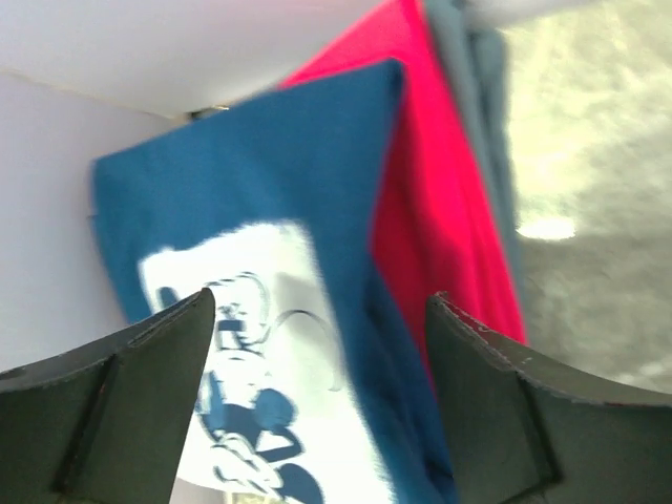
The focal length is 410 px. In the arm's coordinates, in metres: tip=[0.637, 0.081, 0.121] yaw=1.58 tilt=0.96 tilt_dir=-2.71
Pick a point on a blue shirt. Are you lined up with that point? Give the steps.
Blue shirt: pixel (264, 201)
Going straight down, the gripper lands at: (341, 298)
Error right in the picture: about -0.039 m
Error up in the picture: about 0.039 m
Picture right, in the arm's axes = (cos(yaw), sin(yaw)) = (cos(1.58), sin(1.58)) = (-0.009, 1.000)
Picture up, in the arm's axes = (-sin(yaw), cos(yaw)) = (-1.000, -0.009)
Move = error right * picture right + error up * picture up = -0.039 * (-0.009, 1.000) + 0.039 * (-1.000, -0.009) = (-0.039, -0.039) m
Target = tip + move = (0.637, 0.081) + (-0.039, -0.039) = (0.598, 0.042) m
Distance to move = sqrt((-0.039)^2 + (-0.039)^2) = 0.055 m
Lined up (within 0.02 m)? 0.055 >= 0.02, so no
